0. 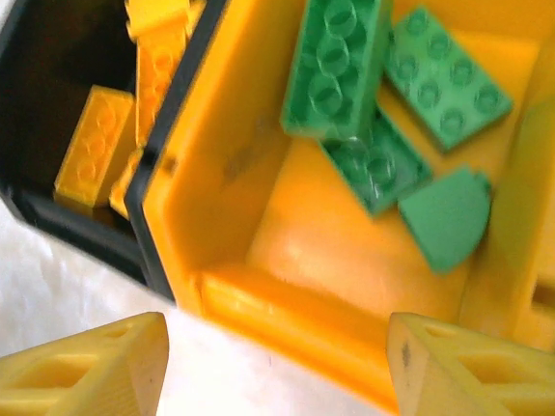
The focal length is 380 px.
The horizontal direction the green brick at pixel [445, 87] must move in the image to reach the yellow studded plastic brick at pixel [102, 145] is left.
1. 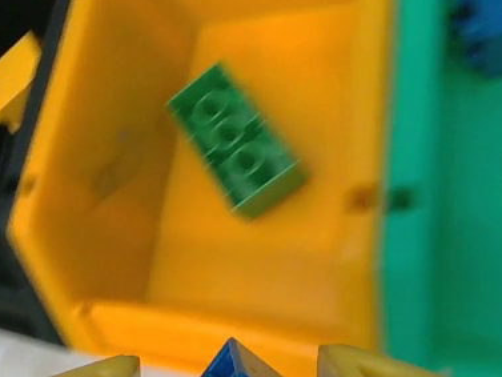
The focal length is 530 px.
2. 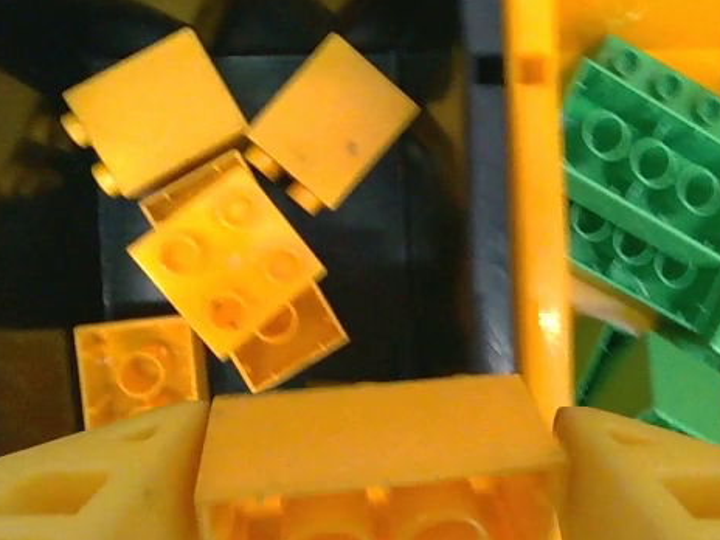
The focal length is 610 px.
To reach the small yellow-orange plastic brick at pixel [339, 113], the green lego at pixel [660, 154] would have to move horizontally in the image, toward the left.
